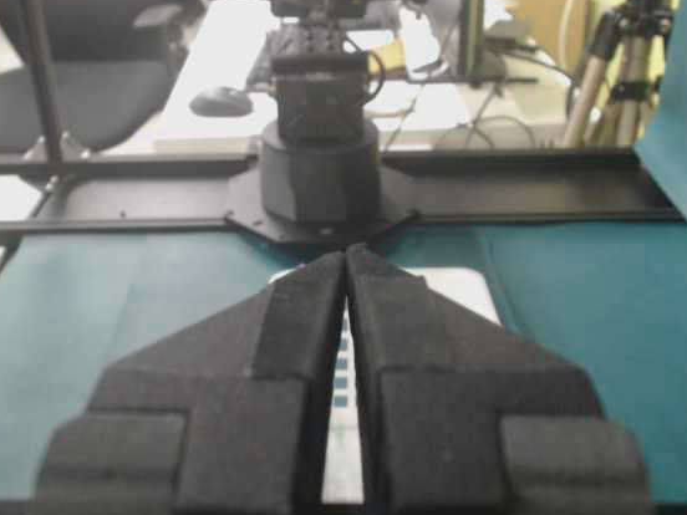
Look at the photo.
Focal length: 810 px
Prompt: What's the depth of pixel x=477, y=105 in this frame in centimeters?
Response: about 137 cm

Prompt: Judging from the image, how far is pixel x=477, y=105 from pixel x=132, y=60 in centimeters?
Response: about 119 cm

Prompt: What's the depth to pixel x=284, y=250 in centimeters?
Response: about 75 cm

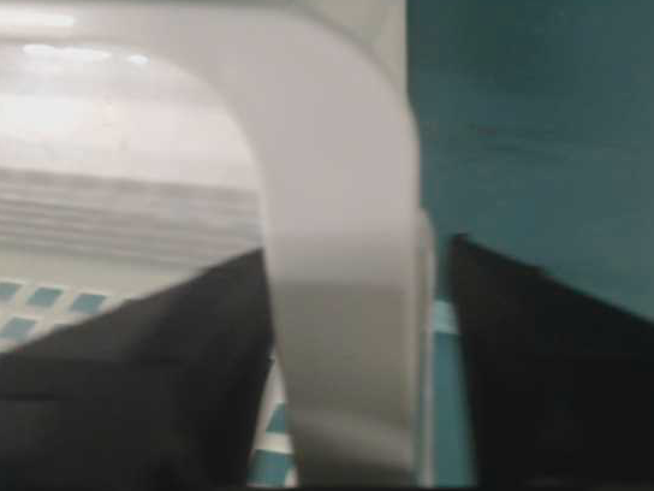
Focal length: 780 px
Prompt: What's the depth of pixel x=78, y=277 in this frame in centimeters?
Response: about 24 cm

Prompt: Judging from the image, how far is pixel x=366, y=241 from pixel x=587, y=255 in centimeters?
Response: about 15 cm

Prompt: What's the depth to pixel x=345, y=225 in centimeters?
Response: about 8 cm

